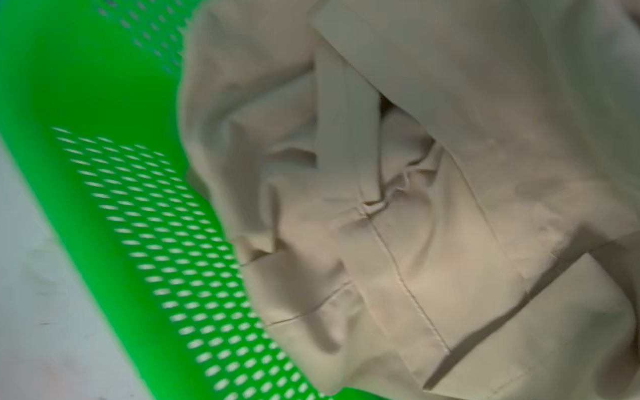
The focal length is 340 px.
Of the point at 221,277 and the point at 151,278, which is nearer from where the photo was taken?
the point at 151,278

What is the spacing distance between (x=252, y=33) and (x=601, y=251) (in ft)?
0.69

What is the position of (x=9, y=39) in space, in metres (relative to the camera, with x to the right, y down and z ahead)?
(-0.158, -0.076, 0.194)

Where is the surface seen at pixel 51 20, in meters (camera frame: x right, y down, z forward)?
(-0.144, -0.089, 0.204)

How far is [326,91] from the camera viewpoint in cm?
18.8

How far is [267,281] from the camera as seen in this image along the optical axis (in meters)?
0.18

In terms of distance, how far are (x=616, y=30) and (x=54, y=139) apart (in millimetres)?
248

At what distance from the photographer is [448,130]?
166mm

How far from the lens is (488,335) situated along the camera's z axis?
160 millimetres

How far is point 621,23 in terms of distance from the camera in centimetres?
11.0

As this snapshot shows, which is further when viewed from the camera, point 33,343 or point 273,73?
point 33,343

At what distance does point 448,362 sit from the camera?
167 millimetres

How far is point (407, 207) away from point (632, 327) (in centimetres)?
10.7

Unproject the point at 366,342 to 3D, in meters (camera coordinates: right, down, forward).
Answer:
(0.026, 0.074, 0.182)

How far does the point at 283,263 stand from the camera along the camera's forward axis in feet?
0.59

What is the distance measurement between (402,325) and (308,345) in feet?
0.16

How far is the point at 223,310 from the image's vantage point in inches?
7.29

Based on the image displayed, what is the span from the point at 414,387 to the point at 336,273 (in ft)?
0.24

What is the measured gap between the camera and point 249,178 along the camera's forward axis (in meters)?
0.19

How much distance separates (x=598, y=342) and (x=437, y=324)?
0.07 meters

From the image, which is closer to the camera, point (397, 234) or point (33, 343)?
point (397, 234)

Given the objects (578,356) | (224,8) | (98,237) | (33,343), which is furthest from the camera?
(33,343)

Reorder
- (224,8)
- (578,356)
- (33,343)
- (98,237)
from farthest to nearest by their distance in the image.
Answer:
(33,343) → (224,8) → (98,237) → (578,356)
